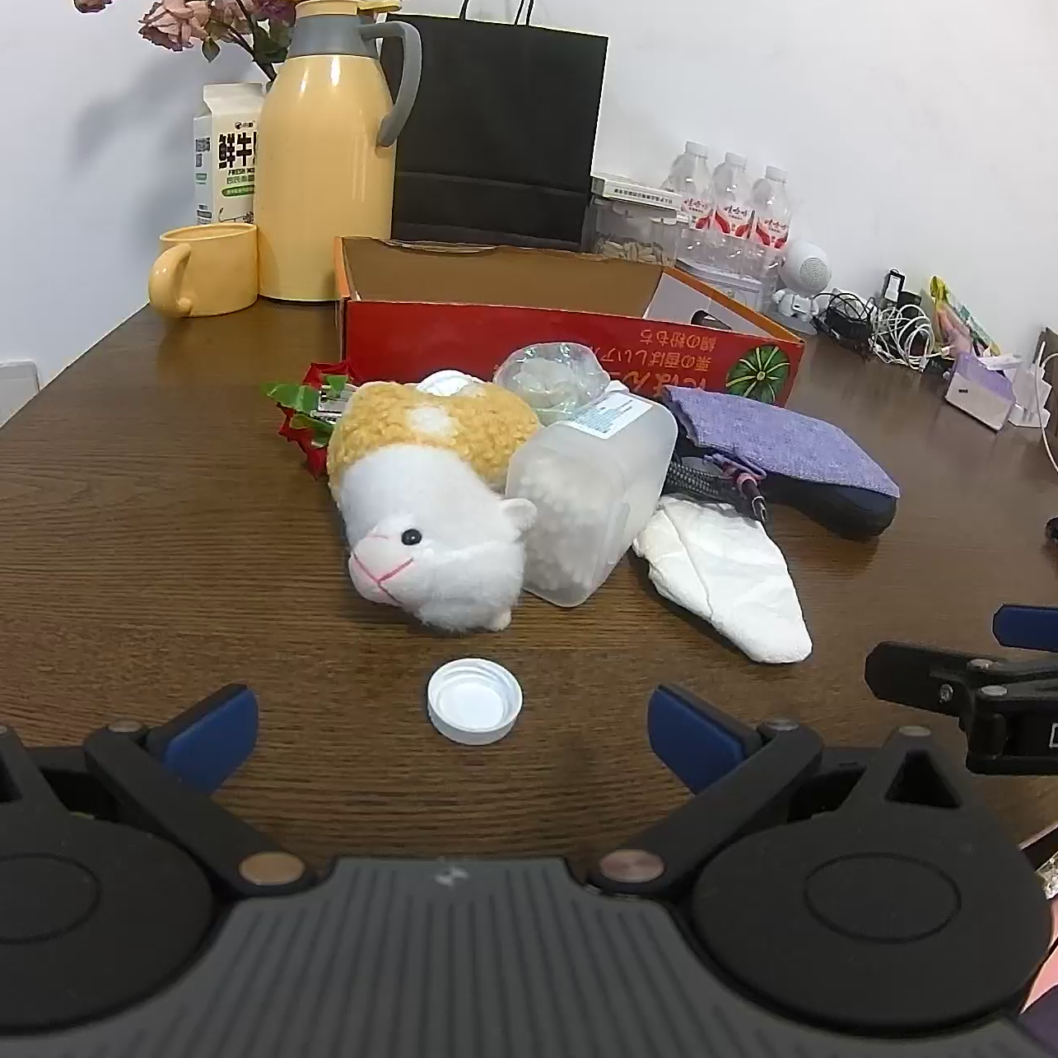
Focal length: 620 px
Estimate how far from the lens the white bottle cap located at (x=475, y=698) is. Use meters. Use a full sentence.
The distance between the lens and the white bottle cap located at (x=475, y=698) is 0.191 m.
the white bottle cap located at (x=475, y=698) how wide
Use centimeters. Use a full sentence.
The white bottle cap located at (x=475, y=698) is approximately 3.1 cm in width.
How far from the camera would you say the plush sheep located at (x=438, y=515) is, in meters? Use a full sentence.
From the lens, the plush sheep located at (x=438, y=515) is about 0.204 m away.
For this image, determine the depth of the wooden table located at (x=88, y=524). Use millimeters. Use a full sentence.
Relative to the camera, the wooden table located at (x=88, y=524) sits at a depth of 254 mm.
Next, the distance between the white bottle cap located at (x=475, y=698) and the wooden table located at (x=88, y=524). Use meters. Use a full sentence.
The vector from the white bottle cap located at (x=475, y=698) to the wooden table located at (x=88, y=524) has a length of 0.199 m.
